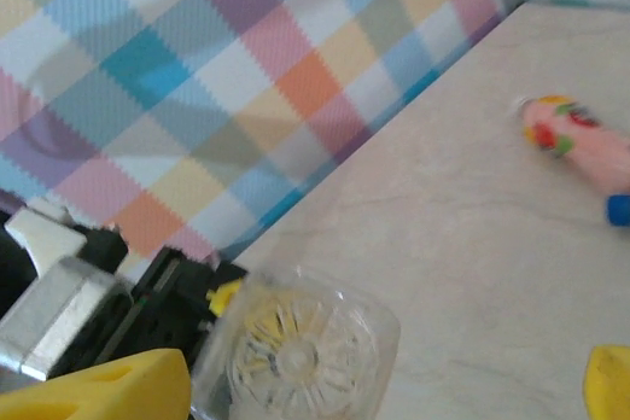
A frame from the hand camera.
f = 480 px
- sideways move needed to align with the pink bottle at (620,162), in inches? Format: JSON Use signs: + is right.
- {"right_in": 9.0}
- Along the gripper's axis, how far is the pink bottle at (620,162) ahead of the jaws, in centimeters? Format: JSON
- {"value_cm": 35.2}
